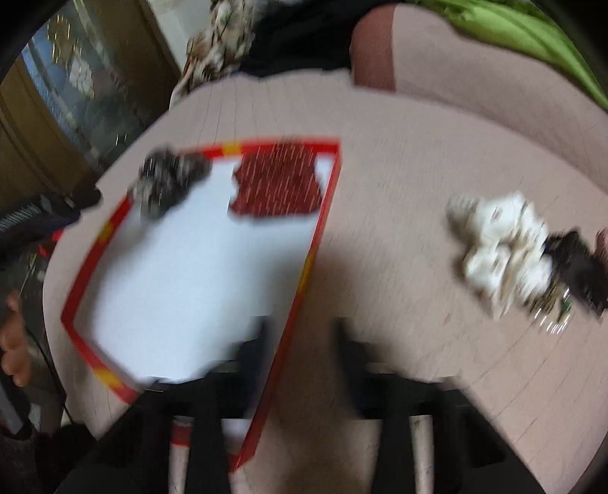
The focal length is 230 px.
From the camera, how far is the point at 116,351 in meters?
0.149 m
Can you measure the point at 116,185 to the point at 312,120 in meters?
0.402 m
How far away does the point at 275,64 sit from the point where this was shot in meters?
0.405 m
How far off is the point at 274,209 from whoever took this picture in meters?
0.173 m
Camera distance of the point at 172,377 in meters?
0.135 m
